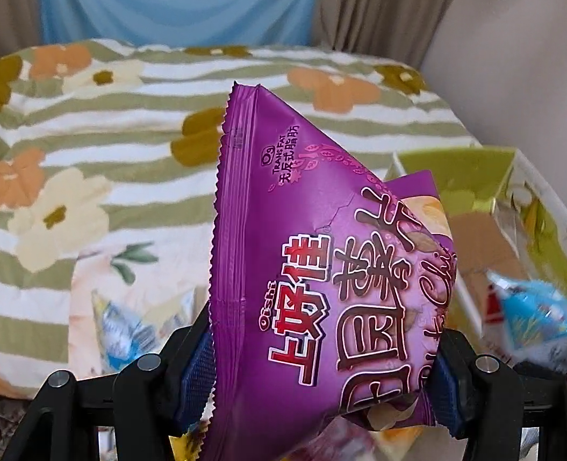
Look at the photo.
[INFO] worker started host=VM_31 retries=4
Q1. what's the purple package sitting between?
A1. The two black gripper fingers

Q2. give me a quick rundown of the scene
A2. A shiny purple package with Chinese characters is held up between black gripper fingers. Behind it is a surface with green and white stripes and a flower print, with other colorful wrappers lying around. An open box with a yellow-green edge is on the right.

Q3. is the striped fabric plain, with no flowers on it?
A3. No, it has flowers

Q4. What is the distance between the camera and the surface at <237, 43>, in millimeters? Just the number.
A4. 1311

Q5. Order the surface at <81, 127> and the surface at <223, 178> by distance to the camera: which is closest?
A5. surface at <223, 178>

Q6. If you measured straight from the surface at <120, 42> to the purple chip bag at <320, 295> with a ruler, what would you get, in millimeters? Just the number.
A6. 1382

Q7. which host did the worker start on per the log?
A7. The worker started on host VM_31.

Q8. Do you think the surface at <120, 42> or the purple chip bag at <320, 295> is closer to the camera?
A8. purple chip bag at <320, 295>

